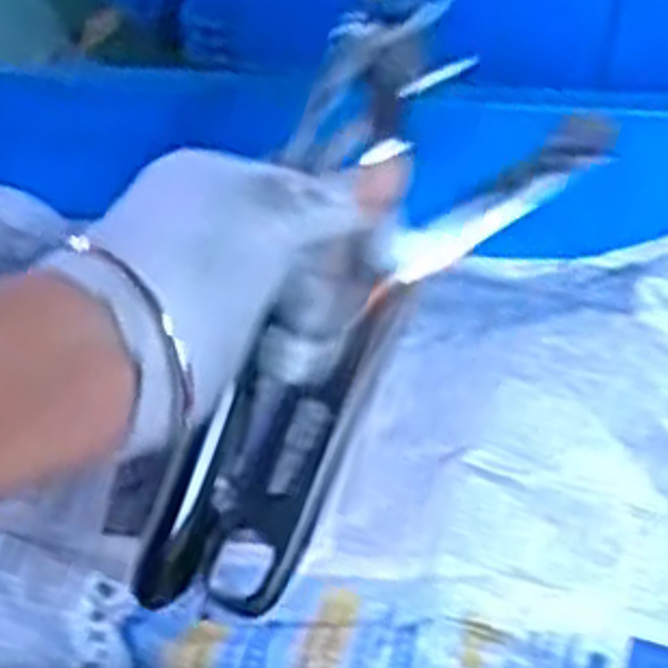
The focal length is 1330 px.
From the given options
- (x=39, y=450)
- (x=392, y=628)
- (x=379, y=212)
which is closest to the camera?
(x=39, y=450)

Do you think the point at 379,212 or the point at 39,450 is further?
the point at 379,212

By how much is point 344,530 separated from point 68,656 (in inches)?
5.07

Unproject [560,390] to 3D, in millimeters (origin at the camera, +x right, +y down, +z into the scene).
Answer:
(104, 26, 608)

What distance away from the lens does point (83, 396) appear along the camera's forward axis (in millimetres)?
353

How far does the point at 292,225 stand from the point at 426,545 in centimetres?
22.1

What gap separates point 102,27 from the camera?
182.4 cm

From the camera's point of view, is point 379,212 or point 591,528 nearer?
point 379,212

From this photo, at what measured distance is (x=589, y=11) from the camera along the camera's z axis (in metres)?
0.927

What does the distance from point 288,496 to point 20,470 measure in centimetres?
11.2

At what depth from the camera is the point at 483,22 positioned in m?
0.944

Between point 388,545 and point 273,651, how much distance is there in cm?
7.2

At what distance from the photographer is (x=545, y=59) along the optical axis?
3.102 ft

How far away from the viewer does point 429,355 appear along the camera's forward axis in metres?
0.624

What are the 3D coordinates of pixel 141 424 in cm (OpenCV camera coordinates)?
(-5.2, 2.5, 35.6)

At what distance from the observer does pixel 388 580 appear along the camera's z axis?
21.80 inches

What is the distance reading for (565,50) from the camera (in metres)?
0.939

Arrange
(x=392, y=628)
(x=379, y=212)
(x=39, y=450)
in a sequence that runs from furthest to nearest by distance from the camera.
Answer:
(x=392, y=628), (x=379, y=212), (x=39, y=450)

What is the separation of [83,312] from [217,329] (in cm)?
4.1

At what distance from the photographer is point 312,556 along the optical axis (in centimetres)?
56.4

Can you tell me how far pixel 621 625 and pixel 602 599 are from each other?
0.014 meters

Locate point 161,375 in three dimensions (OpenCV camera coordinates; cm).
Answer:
(-4.6, 1.1, 35.4)

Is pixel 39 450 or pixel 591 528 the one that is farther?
pixel 591 528
